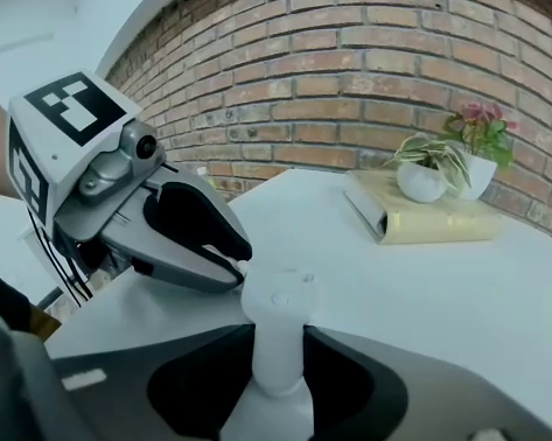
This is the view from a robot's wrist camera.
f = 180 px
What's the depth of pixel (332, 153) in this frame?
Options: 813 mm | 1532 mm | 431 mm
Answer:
431 mm
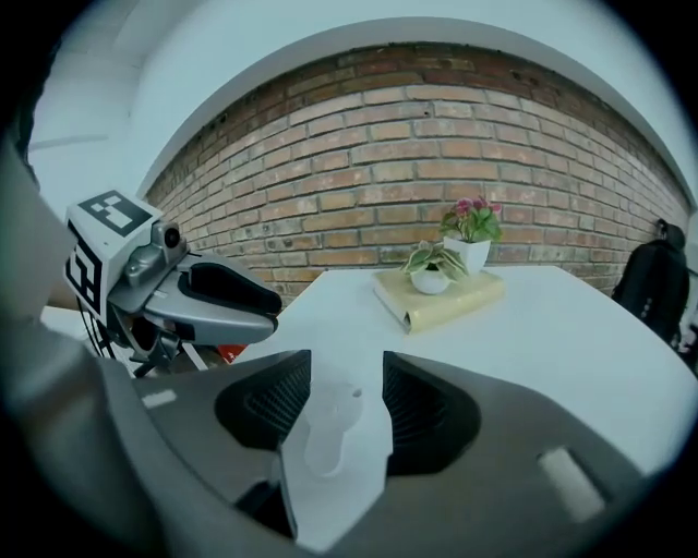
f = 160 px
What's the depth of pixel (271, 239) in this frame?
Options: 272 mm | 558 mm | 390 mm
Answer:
558 mm
